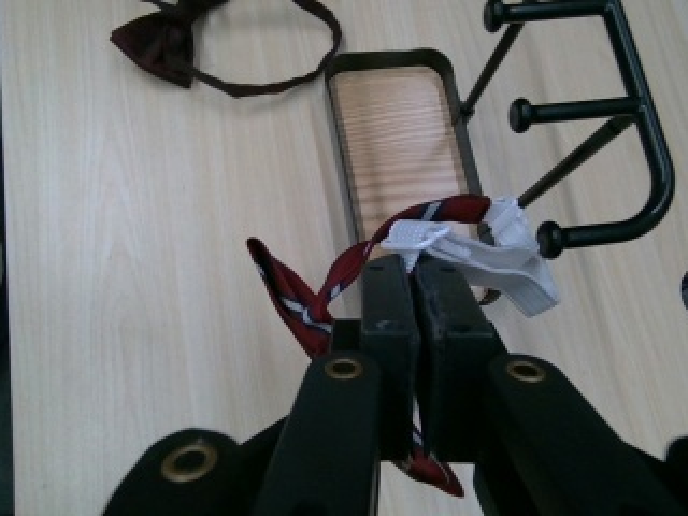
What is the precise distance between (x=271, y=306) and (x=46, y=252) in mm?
154

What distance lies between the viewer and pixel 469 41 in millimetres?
392

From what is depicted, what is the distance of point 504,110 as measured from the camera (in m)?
0.381

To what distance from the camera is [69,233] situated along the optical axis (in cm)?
32.1

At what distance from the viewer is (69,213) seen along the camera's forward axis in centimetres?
32.3

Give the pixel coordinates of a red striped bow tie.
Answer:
(304, 308)

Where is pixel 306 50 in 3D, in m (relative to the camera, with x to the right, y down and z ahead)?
(-0.029, -0.165, 0.372)

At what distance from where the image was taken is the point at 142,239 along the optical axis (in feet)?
1.068

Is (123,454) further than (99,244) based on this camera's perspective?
No

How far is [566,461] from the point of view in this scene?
0.053 meters

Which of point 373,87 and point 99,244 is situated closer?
point 99,244

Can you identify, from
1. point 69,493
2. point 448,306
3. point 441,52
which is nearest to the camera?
point 448,306

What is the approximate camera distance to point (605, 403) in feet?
1.108

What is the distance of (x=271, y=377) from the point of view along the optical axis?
1.035 feet

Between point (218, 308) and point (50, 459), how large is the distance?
0.134 metres

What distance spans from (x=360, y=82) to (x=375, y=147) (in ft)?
0.181

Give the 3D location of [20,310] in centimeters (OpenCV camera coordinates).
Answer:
(-20.9, 3.4, 30.7)

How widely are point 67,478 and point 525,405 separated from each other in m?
0.320
